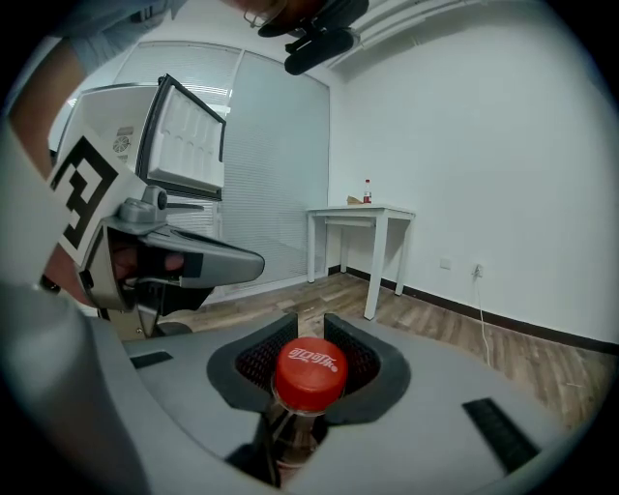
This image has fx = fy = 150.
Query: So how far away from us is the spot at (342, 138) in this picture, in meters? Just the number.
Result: 1.503
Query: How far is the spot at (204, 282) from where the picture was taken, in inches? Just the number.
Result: 3.6
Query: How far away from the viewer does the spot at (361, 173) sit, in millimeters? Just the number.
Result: 1443
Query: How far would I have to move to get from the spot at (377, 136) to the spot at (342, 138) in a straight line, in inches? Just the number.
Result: 17.3
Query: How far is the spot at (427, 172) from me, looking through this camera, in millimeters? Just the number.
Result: 944
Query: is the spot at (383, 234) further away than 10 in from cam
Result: yes
